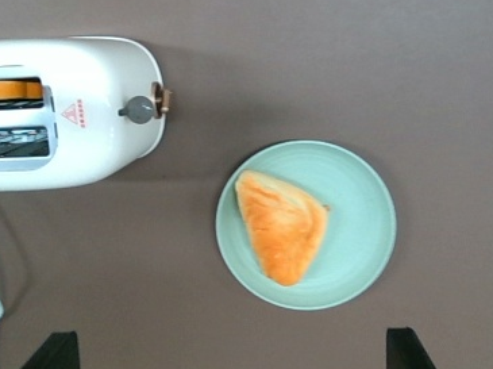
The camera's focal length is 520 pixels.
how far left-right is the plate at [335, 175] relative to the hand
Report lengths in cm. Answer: Probably 8.0 cm right.
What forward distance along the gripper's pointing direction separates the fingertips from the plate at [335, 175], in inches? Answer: Around 16.9 in forward.
